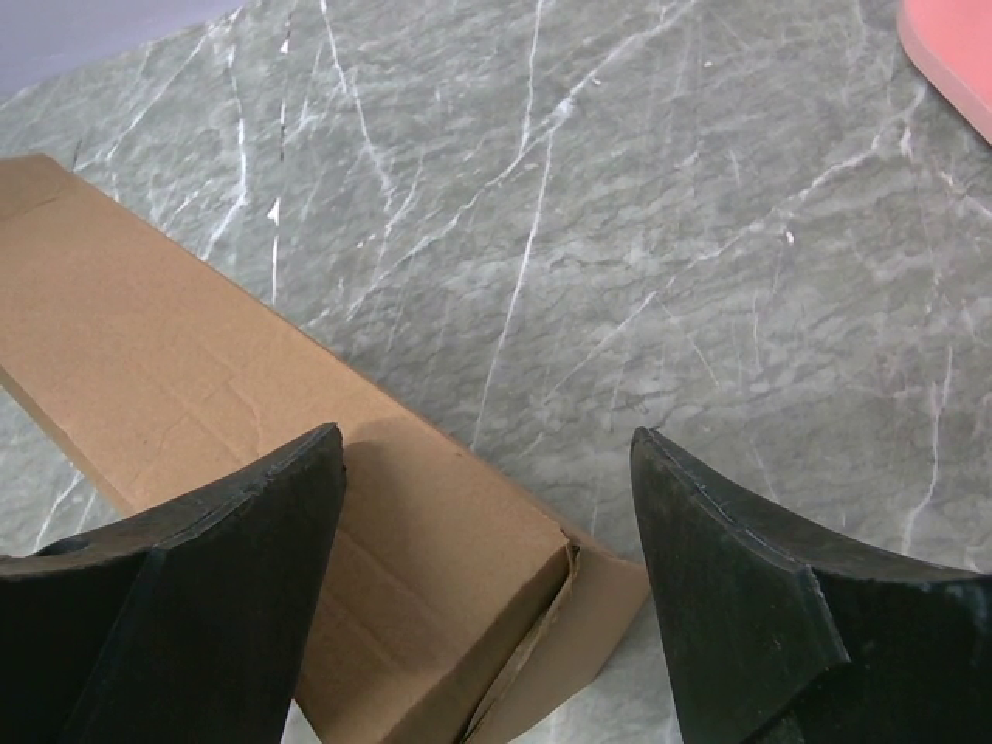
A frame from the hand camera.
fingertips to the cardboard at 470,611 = 39 mm
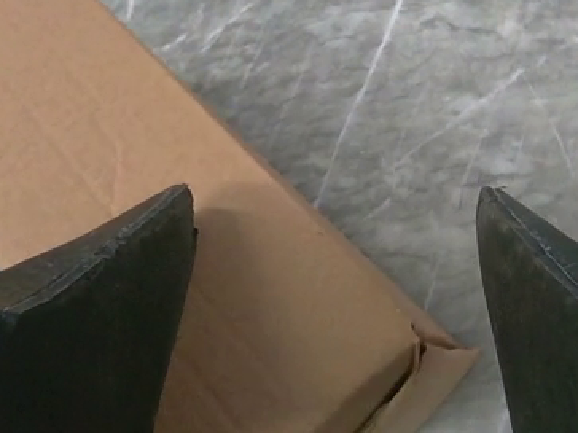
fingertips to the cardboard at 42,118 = 87 mm
